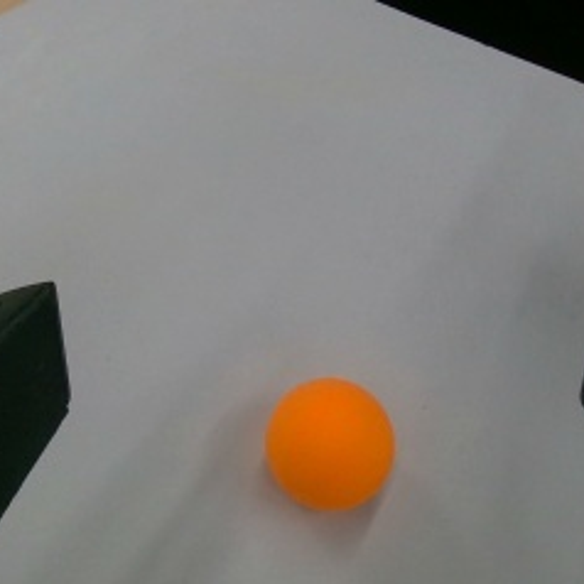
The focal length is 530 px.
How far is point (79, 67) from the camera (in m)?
0.29
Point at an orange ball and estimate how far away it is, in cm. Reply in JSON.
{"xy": [330, 433], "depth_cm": 15.3}
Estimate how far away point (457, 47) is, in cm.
35.2
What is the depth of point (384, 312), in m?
0.22
